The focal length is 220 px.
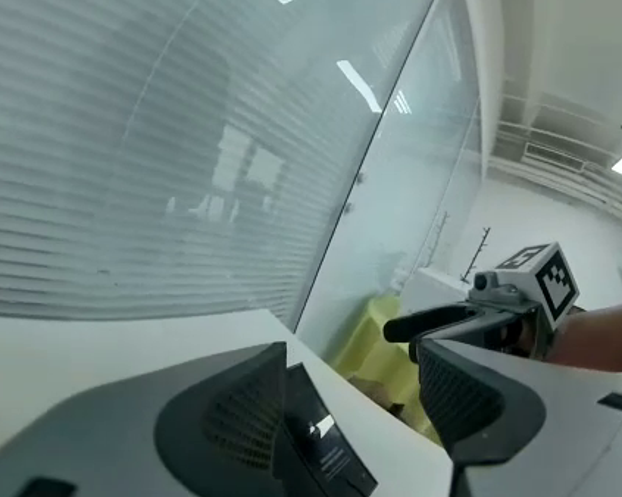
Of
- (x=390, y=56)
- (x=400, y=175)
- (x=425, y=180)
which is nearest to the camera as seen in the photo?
(x=390, y=56)

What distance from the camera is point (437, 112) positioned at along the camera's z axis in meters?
0.82

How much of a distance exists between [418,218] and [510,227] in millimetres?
2458

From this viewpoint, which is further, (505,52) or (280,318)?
(505,52)

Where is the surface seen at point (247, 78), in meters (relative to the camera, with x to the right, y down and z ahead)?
(-0.127, -0.304, 0.343)

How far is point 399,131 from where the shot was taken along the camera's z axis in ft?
2.25

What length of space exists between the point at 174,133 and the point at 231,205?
173mm

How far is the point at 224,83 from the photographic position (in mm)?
324

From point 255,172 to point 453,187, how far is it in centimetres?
162.2

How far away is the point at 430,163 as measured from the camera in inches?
38.62

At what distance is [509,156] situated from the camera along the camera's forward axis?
6.986 feet

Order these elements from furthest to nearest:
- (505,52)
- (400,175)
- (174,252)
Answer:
(505,52) > (400,175) > (174,252)

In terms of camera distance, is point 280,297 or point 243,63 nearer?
point 243,63

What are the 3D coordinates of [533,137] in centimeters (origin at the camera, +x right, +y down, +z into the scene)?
(287.8, -147.1, 182.2)

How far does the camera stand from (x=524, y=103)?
1573 mm

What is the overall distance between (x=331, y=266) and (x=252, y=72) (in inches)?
23.29

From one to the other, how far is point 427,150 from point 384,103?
1.527 feet

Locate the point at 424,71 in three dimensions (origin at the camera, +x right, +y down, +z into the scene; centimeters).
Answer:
(40.8, -68.4, 62.6)

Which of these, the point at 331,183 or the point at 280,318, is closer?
the point at 331,183

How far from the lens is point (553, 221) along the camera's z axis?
196.5 cm

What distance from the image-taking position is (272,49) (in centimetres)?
33.6

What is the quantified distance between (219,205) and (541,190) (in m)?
3.87

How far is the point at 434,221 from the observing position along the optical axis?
1.42m
